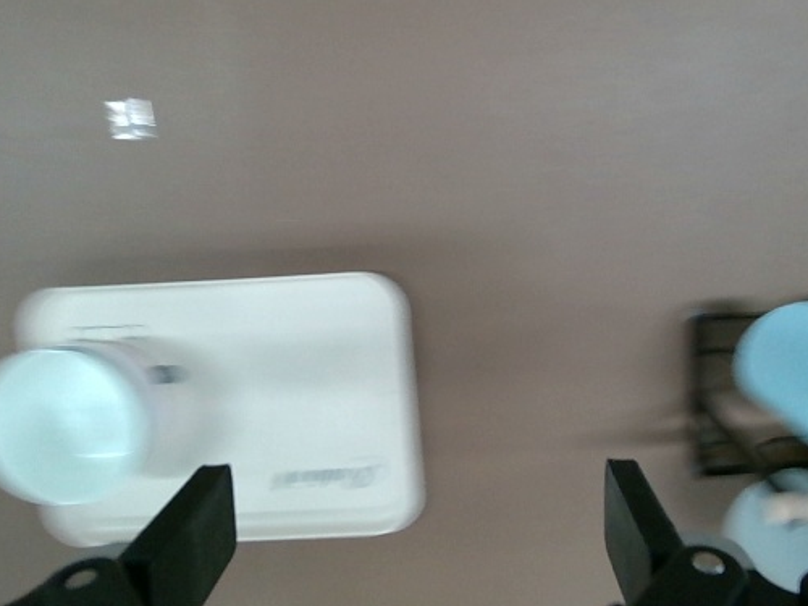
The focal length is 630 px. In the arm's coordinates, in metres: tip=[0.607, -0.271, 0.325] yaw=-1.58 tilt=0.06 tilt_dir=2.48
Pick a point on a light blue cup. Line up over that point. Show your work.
Light blue cup: at (807, 366)
Where the gripper would land: (465, 258)
Offset right in the picture ~ 0.202 m
Offset up in the picture ~ -0.044 m
Picture right, in the arm's axes = (cos(yaw), sin(yaw)) = (cos(-1.58), sin(-1.58)) = (-0.009, -1.000)
Picture up, in the arm's axes = (-sin(yaw), cos(yaw)) = (1.000, -0.009)
Move = offset right * picture right + offset up * picture up = 0.202 * (-0.009, -1.000) + (-0.044) * (1.000, -0.009) = (-0.046, -0.202) m
Target = tip + move = (0.607, -0.271) + (-0.046, -0.202) = (0.561, -0.473) m
Distance to move = sqrt((-0.046)**2 + (-0.202)**2) = 0.207 m
Lined up before the move (within 0.02 m)? 0.207 >= 0.02, so no
